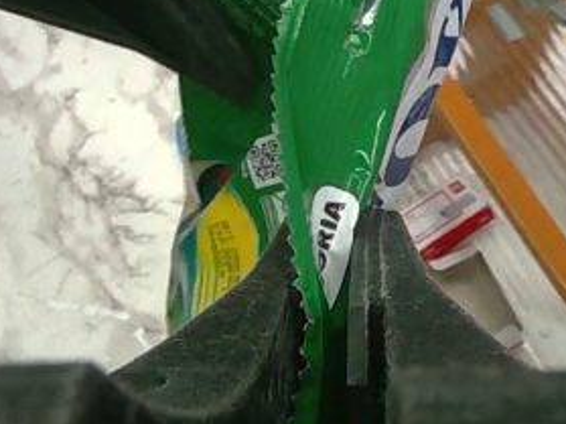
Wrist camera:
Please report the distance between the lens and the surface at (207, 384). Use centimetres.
Estimated at 7.5 cm.
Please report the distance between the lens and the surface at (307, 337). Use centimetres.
Estimated at 8.8 cm.
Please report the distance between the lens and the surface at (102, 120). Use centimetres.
Estimated at 69.5 cm.
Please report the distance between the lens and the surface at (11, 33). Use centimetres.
Estimated at 75.8 cm.
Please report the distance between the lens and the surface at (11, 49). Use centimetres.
Estimated at 74.7 cm.
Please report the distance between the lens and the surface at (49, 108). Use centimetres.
Estimated at 70.8 cm.
